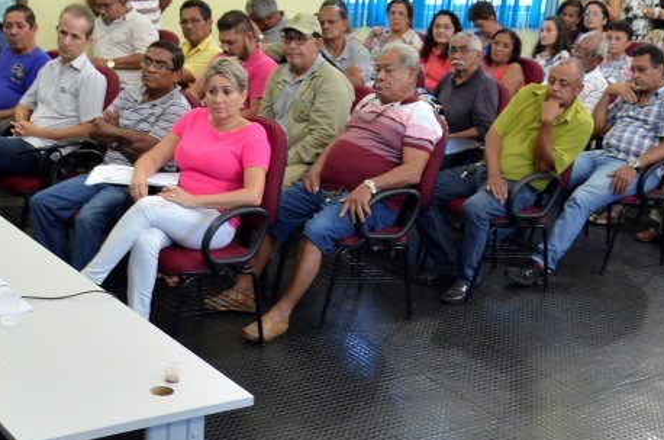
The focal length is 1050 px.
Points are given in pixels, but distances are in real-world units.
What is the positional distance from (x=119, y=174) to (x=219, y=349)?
95 centimetres

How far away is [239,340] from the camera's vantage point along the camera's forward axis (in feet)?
14.7

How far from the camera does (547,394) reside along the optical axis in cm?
419

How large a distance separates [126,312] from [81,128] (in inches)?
103

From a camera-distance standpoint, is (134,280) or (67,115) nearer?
(134,280)

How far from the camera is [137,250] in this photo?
416cm

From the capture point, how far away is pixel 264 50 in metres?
7.04

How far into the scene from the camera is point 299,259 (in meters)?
4.66

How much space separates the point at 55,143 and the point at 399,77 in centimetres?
179

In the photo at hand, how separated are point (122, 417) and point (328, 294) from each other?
8.19 ft

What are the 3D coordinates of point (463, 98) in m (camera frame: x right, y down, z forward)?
(0.72, -0.66, 5.89)

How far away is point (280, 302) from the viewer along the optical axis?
15.1 ft

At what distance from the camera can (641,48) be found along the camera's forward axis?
5695mm

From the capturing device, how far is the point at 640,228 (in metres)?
6.69

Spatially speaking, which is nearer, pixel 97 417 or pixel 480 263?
pixel 97 417

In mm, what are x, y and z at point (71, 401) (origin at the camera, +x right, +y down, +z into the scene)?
(-579, 402, 2302)

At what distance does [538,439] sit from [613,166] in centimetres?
234

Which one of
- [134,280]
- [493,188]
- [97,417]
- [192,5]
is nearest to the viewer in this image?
[97,417]

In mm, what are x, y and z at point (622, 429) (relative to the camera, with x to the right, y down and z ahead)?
(1097, 788, 3939)

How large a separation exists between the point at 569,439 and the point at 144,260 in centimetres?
176

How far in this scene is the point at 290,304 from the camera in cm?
460

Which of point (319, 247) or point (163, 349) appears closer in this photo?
point (163, 349)

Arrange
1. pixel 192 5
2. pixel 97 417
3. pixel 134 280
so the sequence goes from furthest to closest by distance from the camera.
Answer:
pixel 192 5 > pixel 134 280 > pixel 97 417
